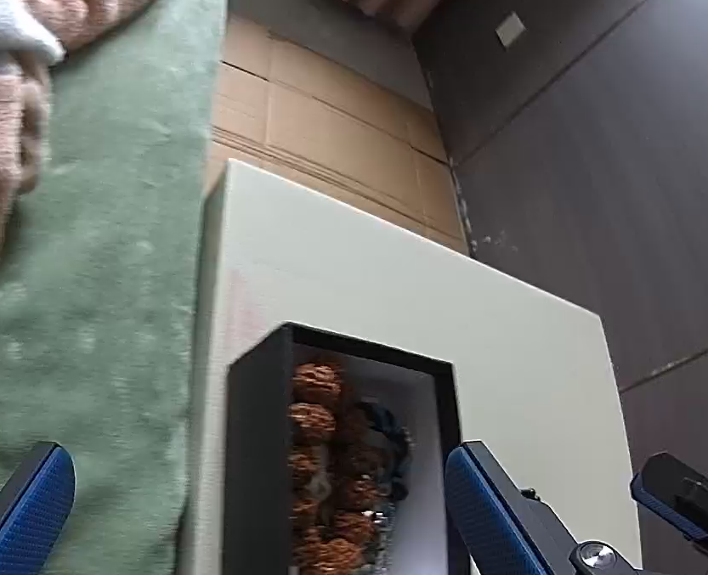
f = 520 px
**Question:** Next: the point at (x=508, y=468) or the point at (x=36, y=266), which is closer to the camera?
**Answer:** That would be the point at (x=36, y=266).

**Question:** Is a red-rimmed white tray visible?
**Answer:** No

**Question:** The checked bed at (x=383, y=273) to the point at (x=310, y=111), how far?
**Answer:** I don't see the checked bed anywhere in the frame.

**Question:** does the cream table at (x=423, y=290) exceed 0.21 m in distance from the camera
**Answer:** Yes

